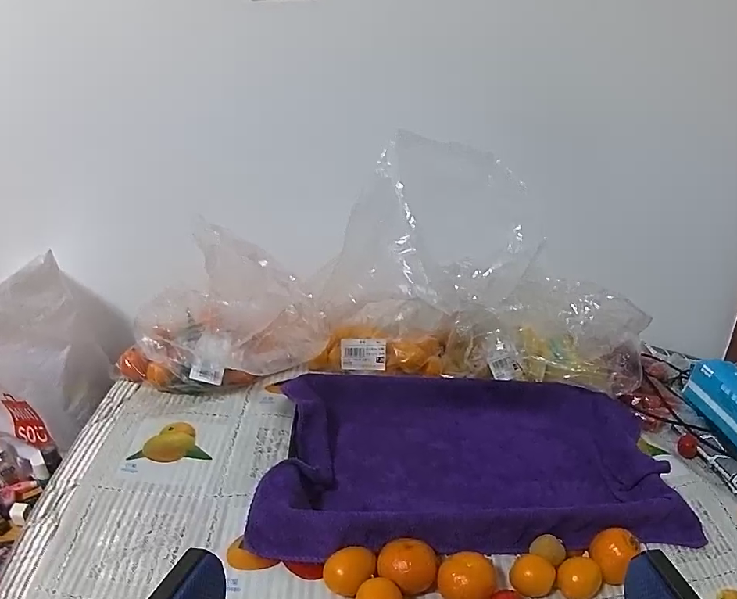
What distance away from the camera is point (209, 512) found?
1.165ft

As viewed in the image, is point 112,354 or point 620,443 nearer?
point 620,443

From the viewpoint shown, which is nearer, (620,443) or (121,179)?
(620,443)

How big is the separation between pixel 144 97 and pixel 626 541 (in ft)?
2.44

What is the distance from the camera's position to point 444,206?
0.50m

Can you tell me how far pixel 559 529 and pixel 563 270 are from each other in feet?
1.43

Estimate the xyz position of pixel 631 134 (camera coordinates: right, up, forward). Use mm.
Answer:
(361, 260, 595)

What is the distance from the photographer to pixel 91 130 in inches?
23.04

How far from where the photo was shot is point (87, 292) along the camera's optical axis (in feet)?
2.18

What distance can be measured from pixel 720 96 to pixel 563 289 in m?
0.49

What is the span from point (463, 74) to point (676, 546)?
0.59 meters

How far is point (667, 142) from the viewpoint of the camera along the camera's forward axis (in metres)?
0.59

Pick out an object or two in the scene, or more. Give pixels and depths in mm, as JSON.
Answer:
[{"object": "purple towel", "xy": [465, 453], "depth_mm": 439}]

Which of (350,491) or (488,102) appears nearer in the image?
(350,491)

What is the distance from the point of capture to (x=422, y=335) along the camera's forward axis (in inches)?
22.85

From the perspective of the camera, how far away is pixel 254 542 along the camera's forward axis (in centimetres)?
31.7

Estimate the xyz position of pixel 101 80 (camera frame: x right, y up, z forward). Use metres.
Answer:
(-0.382, 0.335, 0.562)

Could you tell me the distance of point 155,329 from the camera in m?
0.51
